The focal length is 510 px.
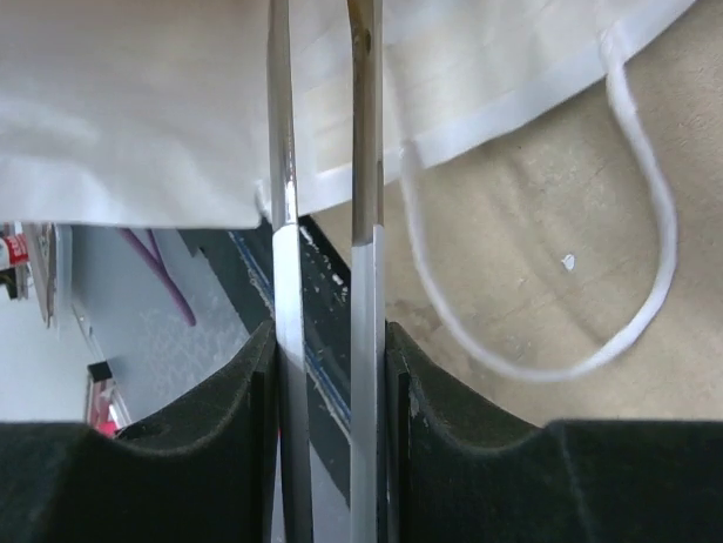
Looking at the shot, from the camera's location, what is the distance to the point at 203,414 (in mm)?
79

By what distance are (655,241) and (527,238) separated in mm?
45

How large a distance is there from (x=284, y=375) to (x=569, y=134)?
5.16 inches

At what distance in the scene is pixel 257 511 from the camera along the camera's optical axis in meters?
0.087

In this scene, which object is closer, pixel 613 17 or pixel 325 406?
pixel 613 17

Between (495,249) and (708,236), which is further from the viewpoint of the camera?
(495,249)

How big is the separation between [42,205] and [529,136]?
0.182m

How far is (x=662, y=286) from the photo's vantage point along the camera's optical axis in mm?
167

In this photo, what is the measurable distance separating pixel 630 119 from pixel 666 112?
0.033 feet

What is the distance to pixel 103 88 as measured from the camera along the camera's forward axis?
0.182 metres

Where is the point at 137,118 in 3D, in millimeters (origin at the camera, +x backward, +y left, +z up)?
(-188, 85, 58)

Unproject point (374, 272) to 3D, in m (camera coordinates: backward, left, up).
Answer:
(-0.127, -0.003, 0.000)

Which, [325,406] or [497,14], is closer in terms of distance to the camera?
[497,14]

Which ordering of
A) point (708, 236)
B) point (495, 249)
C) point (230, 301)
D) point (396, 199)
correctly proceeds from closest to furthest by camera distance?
1. point (708, 236)
2. point (495, 249)
3. point (396, 199)
4. point (230, 301)

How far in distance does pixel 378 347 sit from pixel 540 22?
5.16 inches

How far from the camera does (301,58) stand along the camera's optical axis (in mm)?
258

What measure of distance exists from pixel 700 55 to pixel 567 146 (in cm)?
4.5

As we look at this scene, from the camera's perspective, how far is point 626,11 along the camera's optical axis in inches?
6.22

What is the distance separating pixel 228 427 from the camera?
0.072 meters

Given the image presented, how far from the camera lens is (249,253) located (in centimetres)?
34.9

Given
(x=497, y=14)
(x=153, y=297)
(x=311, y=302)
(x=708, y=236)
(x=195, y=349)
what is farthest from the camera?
(x=153, y=297)

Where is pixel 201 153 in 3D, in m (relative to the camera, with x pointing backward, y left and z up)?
(-0.199, 0.064, 0.047)

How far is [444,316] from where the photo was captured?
239 mm
